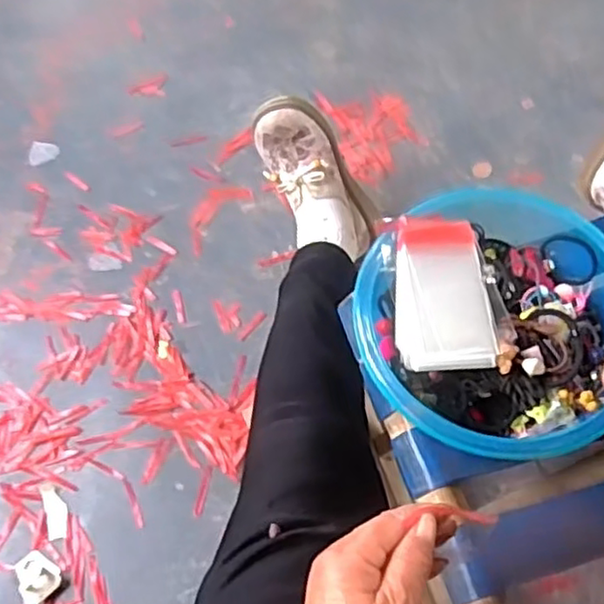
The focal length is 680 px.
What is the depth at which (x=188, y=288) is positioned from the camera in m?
0.935

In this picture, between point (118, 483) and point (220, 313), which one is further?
point (220, 313)

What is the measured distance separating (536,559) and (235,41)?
957 millimetres

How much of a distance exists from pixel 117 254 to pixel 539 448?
2.185 ft

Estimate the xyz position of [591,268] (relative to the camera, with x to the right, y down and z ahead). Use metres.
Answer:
(0.243, -0.028, 0.569)

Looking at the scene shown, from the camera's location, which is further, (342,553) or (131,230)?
(131,230)

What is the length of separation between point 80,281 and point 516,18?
815 mm

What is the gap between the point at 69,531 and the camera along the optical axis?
0.797 metres

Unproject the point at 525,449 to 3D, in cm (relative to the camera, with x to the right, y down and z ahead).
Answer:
(16.6, 10.9, 50.0)

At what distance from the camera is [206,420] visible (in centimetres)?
84.2

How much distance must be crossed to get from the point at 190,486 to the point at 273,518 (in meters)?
0.313

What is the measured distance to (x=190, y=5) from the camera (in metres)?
1.215

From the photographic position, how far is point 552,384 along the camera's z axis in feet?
1.698

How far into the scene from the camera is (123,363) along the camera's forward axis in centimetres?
88.7

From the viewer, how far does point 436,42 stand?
112.2 cm

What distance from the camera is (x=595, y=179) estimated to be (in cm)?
73.0

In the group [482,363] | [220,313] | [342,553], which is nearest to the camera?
[342,553]

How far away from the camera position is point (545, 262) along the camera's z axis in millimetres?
600

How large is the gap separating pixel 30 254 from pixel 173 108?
12.72 inches

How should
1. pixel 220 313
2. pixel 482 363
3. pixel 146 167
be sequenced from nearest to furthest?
pixel 482 363
pixel 220 313
pixel 146 167

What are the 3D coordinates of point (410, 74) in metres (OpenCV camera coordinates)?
(0.173, -0.361, 1.091)

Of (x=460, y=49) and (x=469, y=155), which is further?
(x=460, y=49)

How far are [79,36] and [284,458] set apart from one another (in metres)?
0.926
